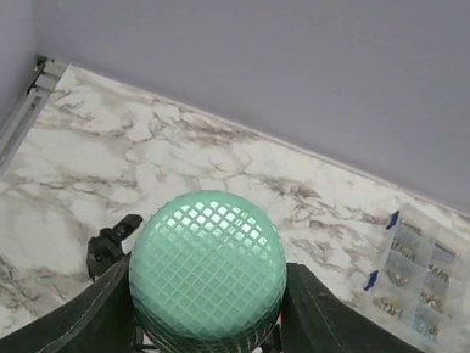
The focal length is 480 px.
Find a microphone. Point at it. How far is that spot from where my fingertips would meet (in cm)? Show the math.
Where the fingertips would meet: pixel (214, 275), depth ≈ 14.9 cm
Microphone: pixel (208, 257), depth ≈ 11.8 cm
Forward = object depth - fingertip depth = 11.8 - 14.9 = -3.1 cm
Right of the fingertips ≈ 0.0 cm
Down from the fingertips ≈ -0.8 cm
Total distance = sqrt(forward^2 + right^2 + down^2) = sqrt((-3.1)^2 + 0.0^2 + (-0.8)^2) = 3.2 cm
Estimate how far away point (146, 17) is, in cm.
64.7
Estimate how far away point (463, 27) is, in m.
0.562
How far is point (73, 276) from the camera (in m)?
0.584
